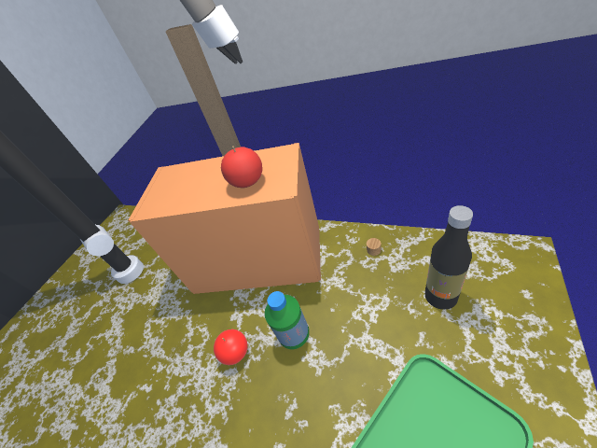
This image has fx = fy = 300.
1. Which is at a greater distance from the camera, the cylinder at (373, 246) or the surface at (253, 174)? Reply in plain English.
the cylinder at (373, 246)
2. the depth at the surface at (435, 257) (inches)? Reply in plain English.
Looks like 19.5 in.
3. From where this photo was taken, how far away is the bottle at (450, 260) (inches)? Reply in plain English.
Estimated at 18.7 in.
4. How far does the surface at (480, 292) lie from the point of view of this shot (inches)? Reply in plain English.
Close to 23.0 in.
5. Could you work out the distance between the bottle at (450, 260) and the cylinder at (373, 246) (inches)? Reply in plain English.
roughly 8.5 in
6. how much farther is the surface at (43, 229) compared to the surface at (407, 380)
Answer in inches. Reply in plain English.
Approximately 13.6 in.
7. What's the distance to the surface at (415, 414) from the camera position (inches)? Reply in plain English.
Approximately 18.5 in.
